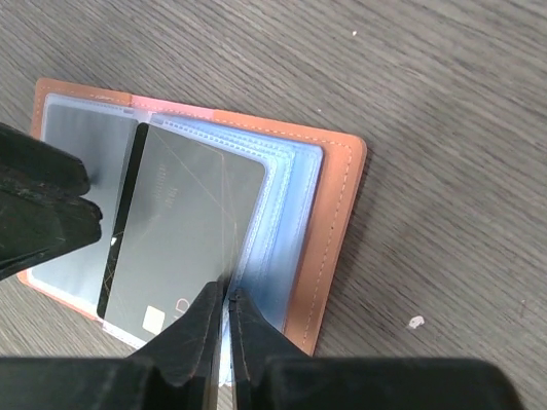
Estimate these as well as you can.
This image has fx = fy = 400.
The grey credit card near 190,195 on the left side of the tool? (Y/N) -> Y
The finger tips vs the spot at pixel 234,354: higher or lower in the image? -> higher
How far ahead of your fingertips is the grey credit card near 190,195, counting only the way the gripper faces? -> 30 mm
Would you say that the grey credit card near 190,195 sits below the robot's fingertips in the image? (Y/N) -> N
